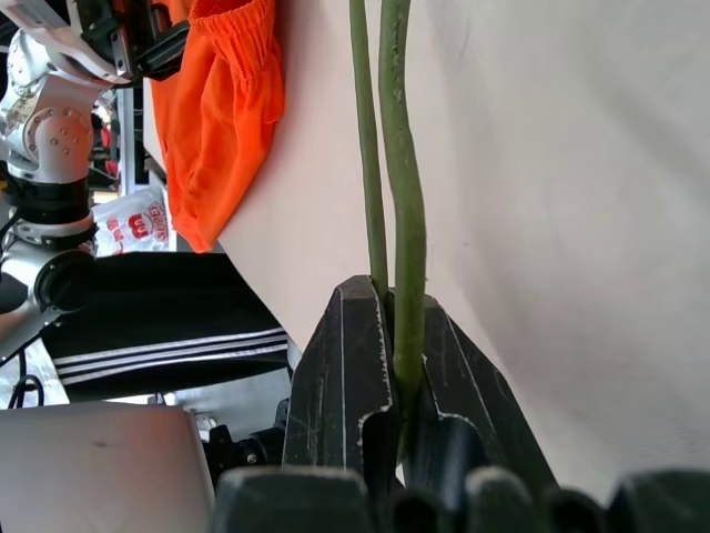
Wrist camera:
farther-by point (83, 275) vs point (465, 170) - 28.5 cm.
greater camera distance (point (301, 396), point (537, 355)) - Point (537, 355).
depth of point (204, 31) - 20.3 cm.
